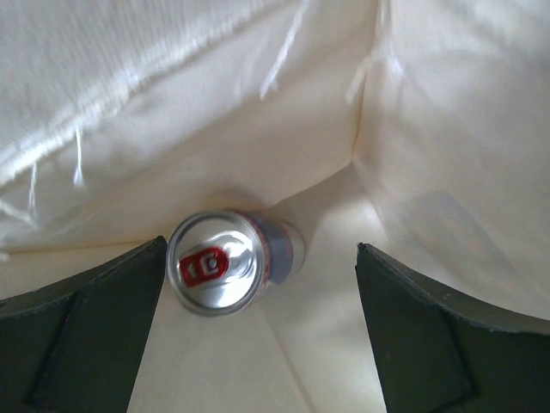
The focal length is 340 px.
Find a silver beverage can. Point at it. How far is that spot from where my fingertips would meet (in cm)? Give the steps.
Where the fingertips would meet: at (260, 248), depth ≈ 14.9 cm
Silver beverage can: at (226, 254), depth ≈ 15.7 cm
Ahead = object depth - fingertip depth = 15.7 - 14.9 = 0.8 cm
Right of the fingertips ≈ -1.6 cm
Down from the fingertips ≈ 0.4 cm
Total distance = sqrt(ahead^2 + right^2 + down^2) = sqrt(0.8^2 + (-1.6)^2 + 0.4^2) = 1.8 cm
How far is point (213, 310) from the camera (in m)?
0.158
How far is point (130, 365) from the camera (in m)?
0.114
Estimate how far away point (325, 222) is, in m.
0.274
